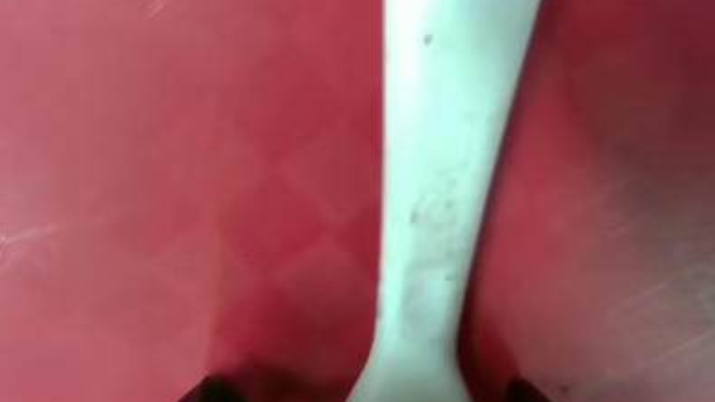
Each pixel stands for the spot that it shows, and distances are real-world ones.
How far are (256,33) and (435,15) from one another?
23mm

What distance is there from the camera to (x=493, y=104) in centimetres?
7.1

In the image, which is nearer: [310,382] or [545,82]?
[545,82]

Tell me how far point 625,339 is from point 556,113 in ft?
0.133

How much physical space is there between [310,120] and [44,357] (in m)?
0.059

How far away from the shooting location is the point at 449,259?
0.265 feet

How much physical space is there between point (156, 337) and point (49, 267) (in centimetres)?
1.9

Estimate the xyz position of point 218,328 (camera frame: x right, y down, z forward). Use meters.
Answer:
(-0.022, 0.020, 0.092)

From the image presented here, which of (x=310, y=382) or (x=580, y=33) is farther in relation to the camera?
(x=310, y=382)

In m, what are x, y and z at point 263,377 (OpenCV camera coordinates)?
(-0.015, 0.029, 0.096)

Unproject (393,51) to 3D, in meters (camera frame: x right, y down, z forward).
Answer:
(0.004, -0.018, 0.070)

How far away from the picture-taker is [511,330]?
9.2cm

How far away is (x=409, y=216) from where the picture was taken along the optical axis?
7.8 cm

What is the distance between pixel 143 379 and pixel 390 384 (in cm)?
4.1

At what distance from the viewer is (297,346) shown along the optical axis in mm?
93

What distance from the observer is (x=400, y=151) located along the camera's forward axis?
7.4 cm

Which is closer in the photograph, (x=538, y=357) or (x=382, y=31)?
(x=382, y=31)

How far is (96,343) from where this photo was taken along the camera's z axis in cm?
9.3

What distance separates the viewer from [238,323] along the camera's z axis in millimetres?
91

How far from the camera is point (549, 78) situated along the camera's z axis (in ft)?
0.248
